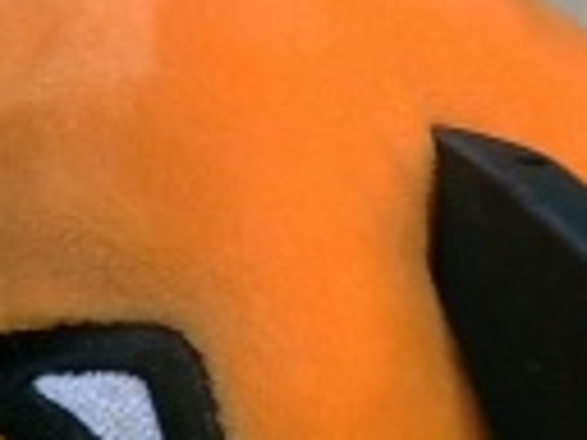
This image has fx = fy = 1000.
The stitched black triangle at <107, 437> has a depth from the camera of 8.0 cm.
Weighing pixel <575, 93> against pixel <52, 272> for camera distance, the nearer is pixel <52, 272>.
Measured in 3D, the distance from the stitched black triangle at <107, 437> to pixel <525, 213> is 3.8 cm.
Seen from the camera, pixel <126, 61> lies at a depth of 9.2 cm.
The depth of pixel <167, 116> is 9.0 cm.
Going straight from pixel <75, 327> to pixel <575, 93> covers 6.1 cm.
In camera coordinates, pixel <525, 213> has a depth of 8.5 cm.
